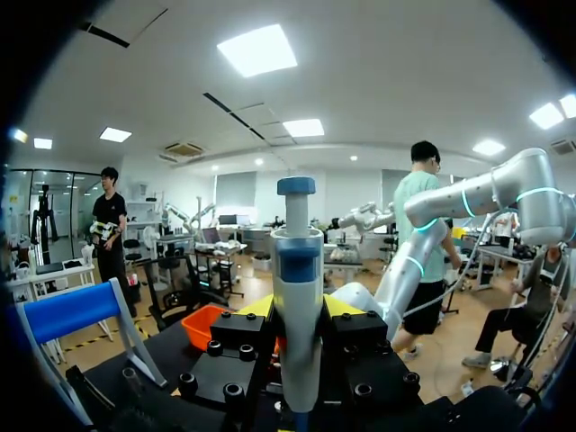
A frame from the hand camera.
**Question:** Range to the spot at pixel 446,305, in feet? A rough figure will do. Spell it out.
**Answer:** six feet

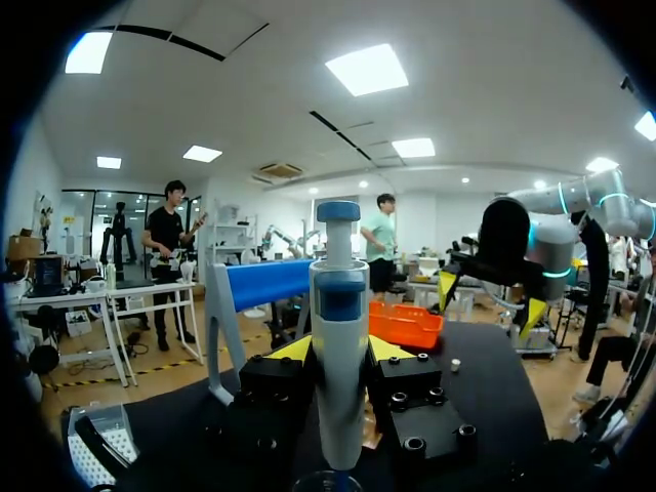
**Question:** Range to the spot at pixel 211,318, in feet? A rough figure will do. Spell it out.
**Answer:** one foot

